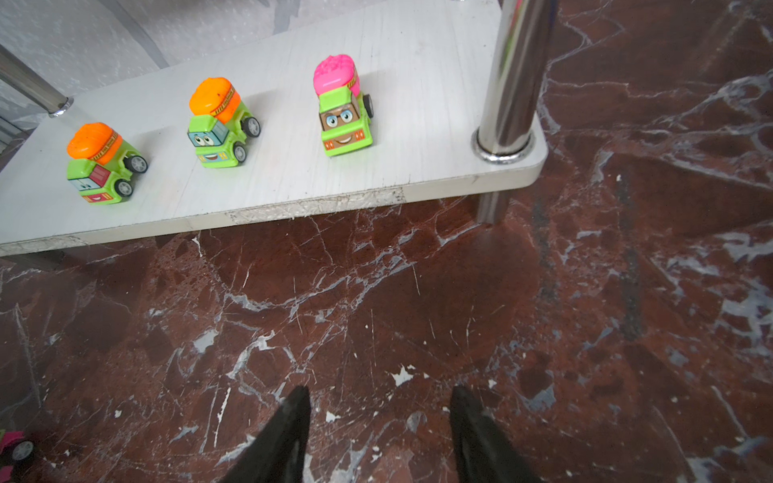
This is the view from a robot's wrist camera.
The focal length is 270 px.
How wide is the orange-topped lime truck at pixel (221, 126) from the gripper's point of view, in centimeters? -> 4.4
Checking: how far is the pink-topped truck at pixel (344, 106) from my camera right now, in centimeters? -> 14.7
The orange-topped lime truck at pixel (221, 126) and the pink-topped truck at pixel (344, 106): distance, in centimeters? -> 8.8
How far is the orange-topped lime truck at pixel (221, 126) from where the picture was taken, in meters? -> 0.176
